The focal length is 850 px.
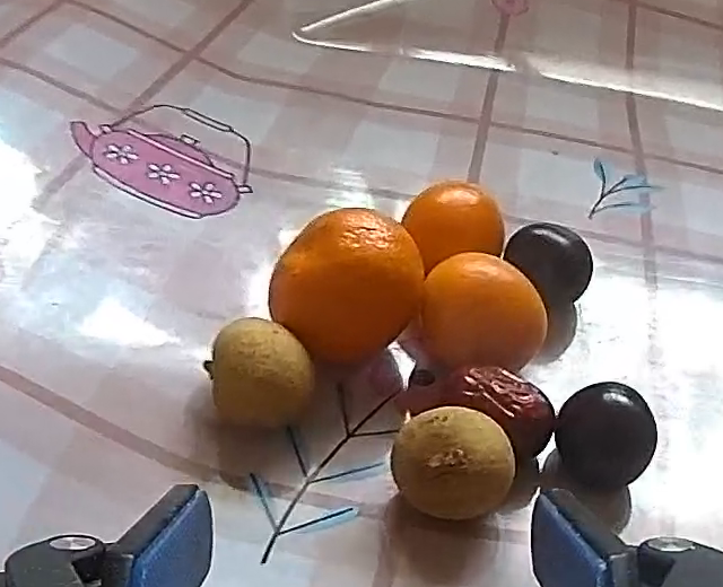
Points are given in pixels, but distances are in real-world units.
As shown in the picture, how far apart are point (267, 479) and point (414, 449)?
34 millimetres

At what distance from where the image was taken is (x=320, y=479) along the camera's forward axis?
176 mm

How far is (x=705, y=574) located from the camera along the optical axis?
9.0cm

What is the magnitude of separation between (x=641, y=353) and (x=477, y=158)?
0.101 meters

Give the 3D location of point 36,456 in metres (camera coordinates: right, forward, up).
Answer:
(-0.071, 0.173, -0.035)

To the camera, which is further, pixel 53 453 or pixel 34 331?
pixel 34 331

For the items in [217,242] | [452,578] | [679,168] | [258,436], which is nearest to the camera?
[452,578]

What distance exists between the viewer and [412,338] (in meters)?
0.199

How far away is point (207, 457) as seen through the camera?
179 millimetres

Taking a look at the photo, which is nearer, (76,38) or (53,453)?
(53,453)

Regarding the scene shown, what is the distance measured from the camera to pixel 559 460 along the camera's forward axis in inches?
7.15

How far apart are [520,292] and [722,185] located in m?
0.138

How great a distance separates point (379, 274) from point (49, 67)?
0.181m

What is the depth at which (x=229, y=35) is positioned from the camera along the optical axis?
34.3 cm

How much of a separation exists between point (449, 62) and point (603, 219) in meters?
0.114

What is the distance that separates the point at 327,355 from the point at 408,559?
0.176ft

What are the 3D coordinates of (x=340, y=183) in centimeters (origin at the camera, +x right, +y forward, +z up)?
(-0.7, 26.6, 3.5)

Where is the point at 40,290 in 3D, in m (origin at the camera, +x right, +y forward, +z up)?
(-0.085, 0.210, 0.001)

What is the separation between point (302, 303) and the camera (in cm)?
19.1

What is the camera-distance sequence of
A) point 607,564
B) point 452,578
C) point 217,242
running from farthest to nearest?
point 217,242, point 452,578, point 607,564

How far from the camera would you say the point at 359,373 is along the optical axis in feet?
0.654

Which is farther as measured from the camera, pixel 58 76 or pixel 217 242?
pixel 58 76

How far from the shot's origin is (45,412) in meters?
0.182
